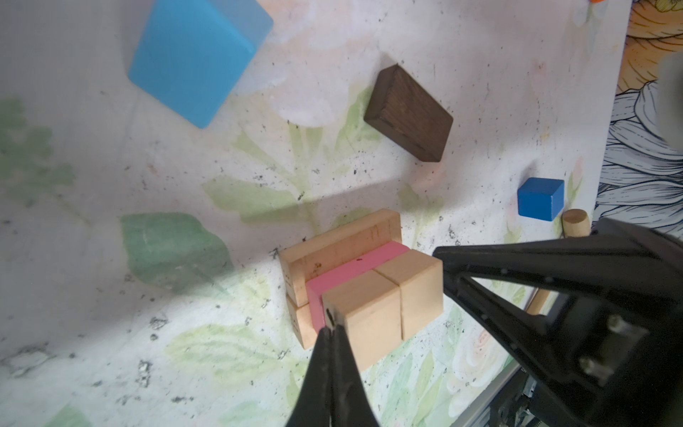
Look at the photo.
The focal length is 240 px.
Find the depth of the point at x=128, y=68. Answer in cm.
8.5 centimeters

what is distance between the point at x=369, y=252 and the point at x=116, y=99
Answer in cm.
12.6 centimeters

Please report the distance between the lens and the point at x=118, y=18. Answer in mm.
82 millimeters

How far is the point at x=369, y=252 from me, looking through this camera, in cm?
13.8 centimeters

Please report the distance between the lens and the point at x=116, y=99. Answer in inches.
3.3 inches

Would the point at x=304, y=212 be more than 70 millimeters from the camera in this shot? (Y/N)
Y

